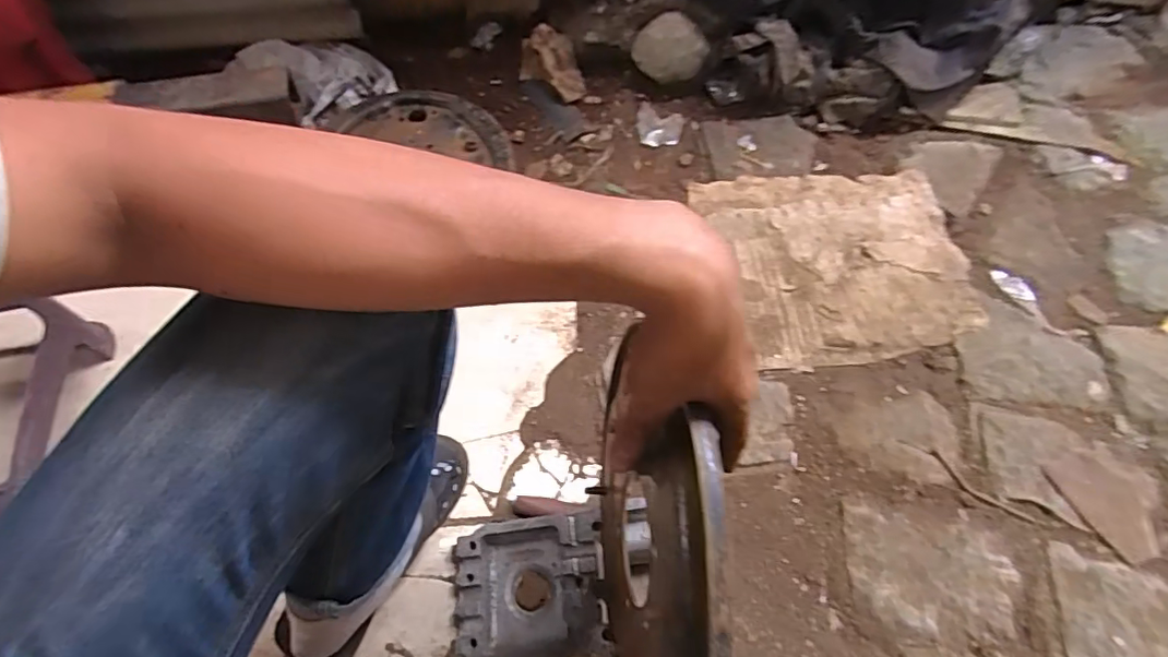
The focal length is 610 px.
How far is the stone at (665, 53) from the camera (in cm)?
93.3
